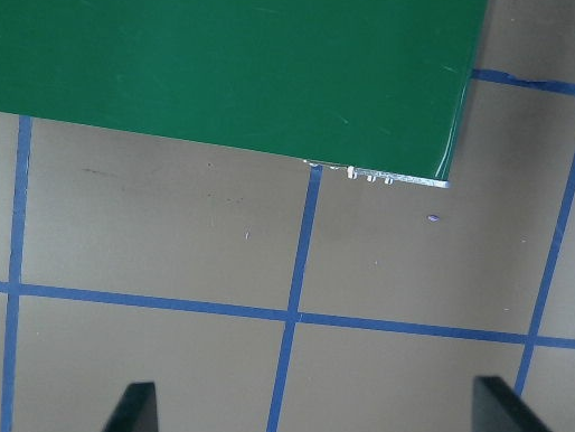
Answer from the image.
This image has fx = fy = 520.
[INFO] depth to the surface at (x=49, y=161) (inches): 16.6
[INFO] depth to the surface at (x=12, y=228) (inches): 16.9
[INFO] depth to the surface at (x=255, y=240) (inches): 18.0
[INFO] depth to the surface at (x=71, y=204) (inches): 17.0
[INFO] depth to the surface at (x=539, y=403) (inches): 21.0
[INFO] depth to the surface at (x=10, y=266) (inches): 17.2
